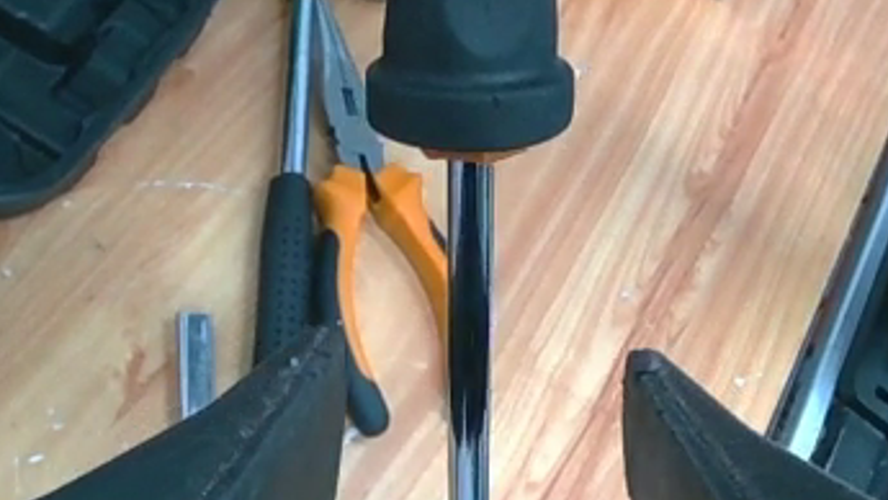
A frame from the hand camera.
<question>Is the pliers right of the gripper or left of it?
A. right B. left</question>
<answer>B</answer>
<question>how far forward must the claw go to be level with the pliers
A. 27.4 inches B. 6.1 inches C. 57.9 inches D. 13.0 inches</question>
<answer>B</answer>
